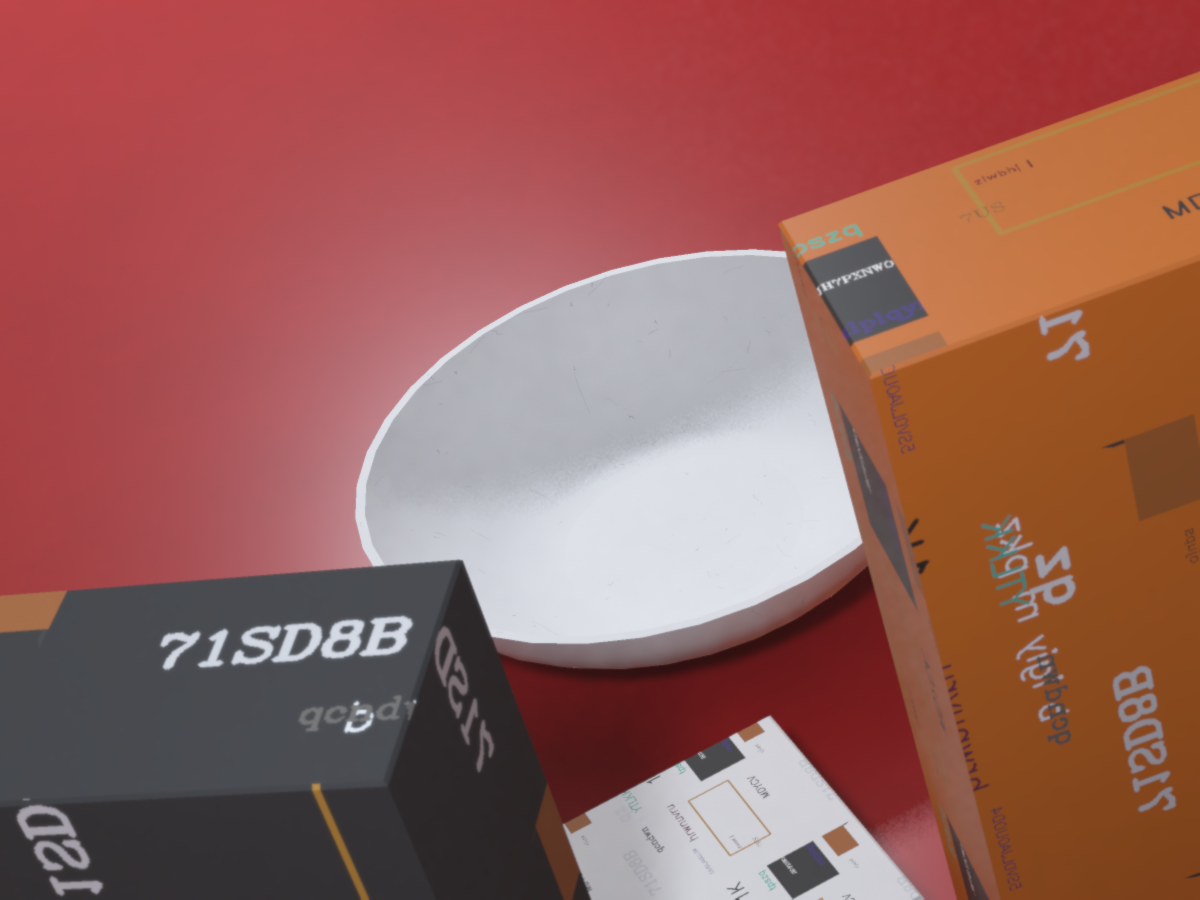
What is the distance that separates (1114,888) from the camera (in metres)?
0.624

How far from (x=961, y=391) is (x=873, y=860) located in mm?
195

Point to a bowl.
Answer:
(625,467)

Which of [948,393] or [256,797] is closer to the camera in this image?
[256,797]

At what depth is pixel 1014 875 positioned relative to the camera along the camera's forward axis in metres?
0.614

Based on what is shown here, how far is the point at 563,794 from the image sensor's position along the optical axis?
30.86 inches

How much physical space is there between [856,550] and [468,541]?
0.488 ft

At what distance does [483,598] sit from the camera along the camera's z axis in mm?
841

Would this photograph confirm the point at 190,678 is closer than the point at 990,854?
Yes

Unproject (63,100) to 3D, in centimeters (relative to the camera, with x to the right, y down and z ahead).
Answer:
(-23.4, -15.3, 121.1)

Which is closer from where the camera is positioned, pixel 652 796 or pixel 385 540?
pixel 652 796

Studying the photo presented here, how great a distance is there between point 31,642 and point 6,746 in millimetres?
30

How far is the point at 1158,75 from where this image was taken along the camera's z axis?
998 millimetres

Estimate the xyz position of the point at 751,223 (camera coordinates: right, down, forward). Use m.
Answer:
(0.054, -0.081, 0.991)

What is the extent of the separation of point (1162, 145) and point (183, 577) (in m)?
0.440

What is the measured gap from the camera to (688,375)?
902 mm

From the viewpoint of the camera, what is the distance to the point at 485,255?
102.1cm

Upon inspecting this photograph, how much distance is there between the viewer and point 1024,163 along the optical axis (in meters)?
0.575
